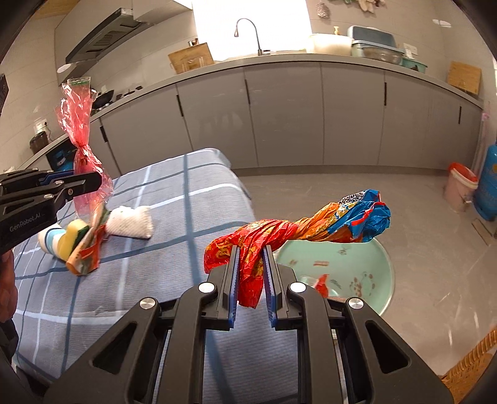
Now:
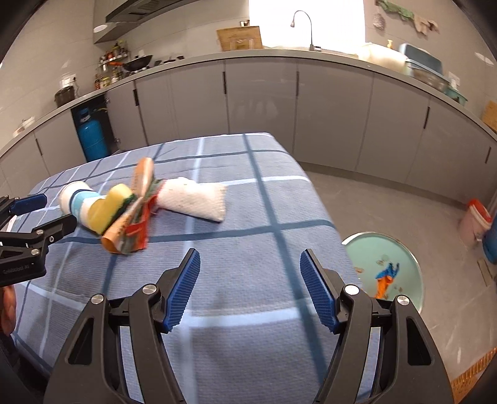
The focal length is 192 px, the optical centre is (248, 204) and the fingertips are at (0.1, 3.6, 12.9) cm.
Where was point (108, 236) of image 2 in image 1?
[69, 261]
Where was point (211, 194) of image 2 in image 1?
[138, 216]
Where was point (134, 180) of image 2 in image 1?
[90, 214]
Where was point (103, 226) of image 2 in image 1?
[67, 254]
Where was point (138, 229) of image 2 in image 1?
[90, 253]
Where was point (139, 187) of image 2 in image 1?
[91, 220]
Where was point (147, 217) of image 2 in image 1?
[98, 243]
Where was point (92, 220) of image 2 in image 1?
[60, 251]
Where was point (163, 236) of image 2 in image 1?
[110, 257]
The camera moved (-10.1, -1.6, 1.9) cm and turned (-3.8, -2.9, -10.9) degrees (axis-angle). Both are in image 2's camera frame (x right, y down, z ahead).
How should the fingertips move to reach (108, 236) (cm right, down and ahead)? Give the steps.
In image 1: (69, 261)
Lens distortion: too large to triangulate
Depth: about 17.4 cm
Right of the camera: about -16.0 cm
Down from the camera: about 3.6 cm
From the fingertips = (right, down, depth) - fingertips = (-16.0, 3.6, 17.4) - (0.1, 3.6, 12.9) = (-16.1, 0.0, 4.5) cm
Would closing now pinch that exact spot? no
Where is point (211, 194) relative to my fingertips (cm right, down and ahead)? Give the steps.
In image 1: (138, 216)
Lens distortion: too large to triangulate
Depth: about 23.6 cm
Right of the camera: about -4.7 cm
Down from the camera: about -1.2 cm
From the fingertips = (right, down, depth) - fingertips = (-4.7, -1.2, 23.6) - (0.1, 3.6, 12.9) = (-4.8, -4.8, 10.7) cm
Would closing now pinch that exact spot? no
